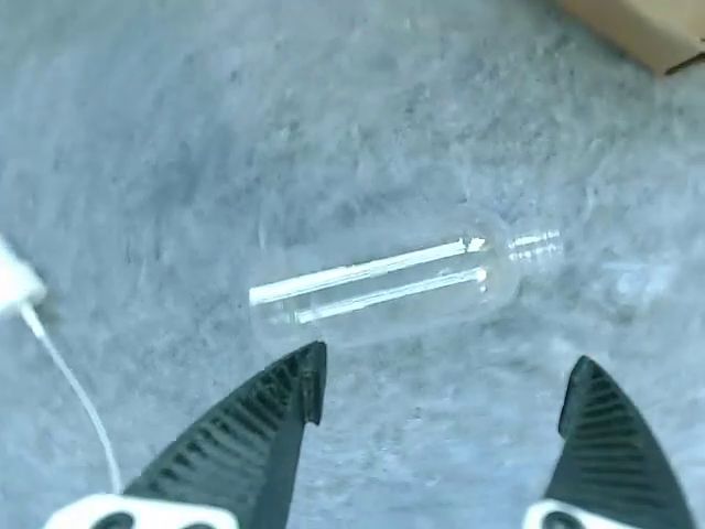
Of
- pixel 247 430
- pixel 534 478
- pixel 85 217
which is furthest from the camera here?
pixel 85 217

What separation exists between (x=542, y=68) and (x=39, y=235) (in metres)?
0.238

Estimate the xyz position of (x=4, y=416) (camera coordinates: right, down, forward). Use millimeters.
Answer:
(-193, 81, 265)

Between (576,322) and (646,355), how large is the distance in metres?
0.027

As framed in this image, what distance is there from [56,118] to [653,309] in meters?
0.267

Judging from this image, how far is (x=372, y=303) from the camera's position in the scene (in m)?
0.208

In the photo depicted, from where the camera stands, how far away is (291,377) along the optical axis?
114 mm

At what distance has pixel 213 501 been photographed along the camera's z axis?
79mm

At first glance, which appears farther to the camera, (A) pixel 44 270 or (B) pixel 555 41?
(A) pixel 44 270

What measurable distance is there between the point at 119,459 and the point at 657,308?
254 millimetres

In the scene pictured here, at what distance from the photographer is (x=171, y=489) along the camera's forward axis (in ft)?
0.262

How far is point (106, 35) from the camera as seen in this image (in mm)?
219

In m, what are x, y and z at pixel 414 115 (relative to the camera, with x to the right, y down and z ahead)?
(0.019, -0.058, 0.193)

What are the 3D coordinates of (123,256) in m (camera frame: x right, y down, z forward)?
(-0.113, -0.004, 0.232)

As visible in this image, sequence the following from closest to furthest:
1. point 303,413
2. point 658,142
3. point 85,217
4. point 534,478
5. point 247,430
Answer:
point 247,430, point 303,413, point 658,142, point 534,478, point 85,217

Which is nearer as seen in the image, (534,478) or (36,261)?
(534,478)

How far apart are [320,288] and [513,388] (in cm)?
8.9

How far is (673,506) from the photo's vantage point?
0.076 m

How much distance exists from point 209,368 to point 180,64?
0.135m

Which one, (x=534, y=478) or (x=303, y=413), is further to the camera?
(x=534, y=478)

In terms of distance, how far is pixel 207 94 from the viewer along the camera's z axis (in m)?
0.211

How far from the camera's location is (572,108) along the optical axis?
0.590ft

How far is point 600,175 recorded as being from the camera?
18.1 centimetres
